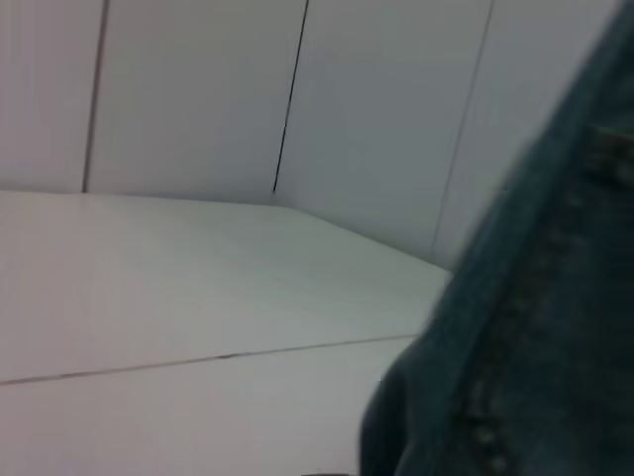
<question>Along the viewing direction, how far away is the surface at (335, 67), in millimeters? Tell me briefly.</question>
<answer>Relative to the camera, the surface at (335, 67) sits at a depth of 1127 millimeters.</answer>
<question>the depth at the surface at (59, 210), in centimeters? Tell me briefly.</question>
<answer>The surface at (59, 210) appears at a camera distance of 80.2 centimeters.</answer>
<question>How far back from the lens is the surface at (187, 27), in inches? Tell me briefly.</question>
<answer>The surface at (187, 27) has a depth from the camera of 39.4 inches.</answer>
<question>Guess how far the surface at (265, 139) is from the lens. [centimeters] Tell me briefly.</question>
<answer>From the viewpoint of this photo, the surface at (265, 139) is 117.3 centimeters away.</answer>
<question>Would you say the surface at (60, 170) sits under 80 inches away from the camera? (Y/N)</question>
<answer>Y</answer>
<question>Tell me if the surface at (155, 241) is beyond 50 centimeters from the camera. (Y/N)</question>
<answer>Y</answer>
